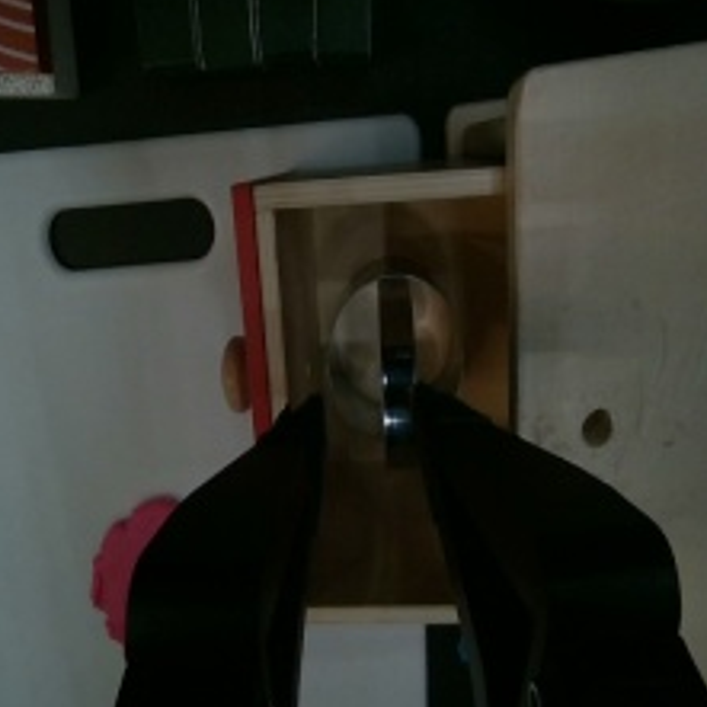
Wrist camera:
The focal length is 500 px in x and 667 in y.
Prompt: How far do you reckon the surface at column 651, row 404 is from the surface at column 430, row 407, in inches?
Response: ~2.5 inches

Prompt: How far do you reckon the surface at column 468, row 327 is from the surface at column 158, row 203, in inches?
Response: ~6.0 inches

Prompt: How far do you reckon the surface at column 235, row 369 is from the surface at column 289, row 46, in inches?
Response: ~3.8 inches

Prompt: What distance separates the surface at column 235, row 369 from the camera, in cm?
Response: ~18.9 centimetres

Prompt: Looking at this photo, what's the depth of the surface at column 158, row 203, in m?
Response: ~0.237 metres

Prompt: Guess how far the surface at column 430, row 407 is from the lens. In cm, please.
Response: ~12.6 centimetres

